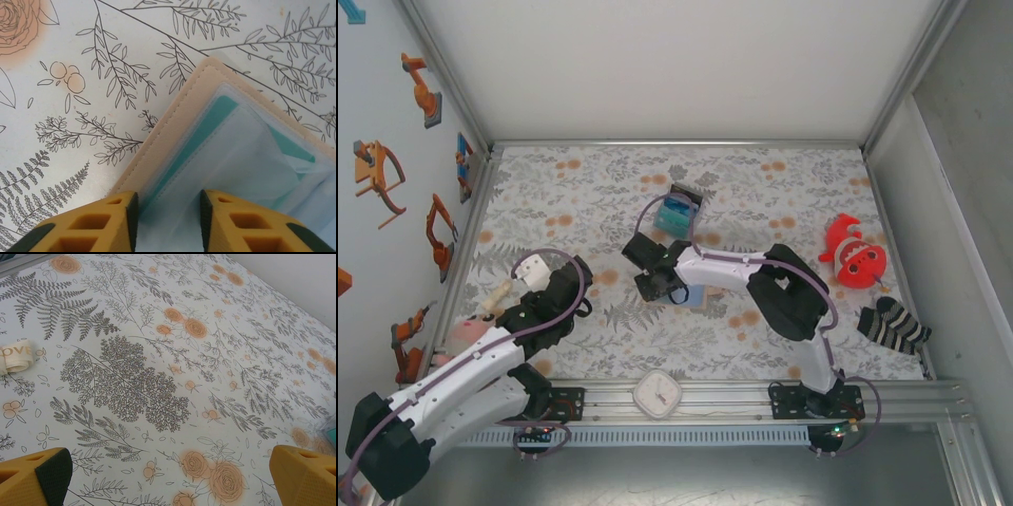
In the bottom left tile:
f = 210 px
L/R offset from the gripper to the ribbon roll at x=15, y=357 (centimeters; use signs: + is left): 15
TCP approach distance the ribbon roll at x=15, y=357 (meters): 0.12
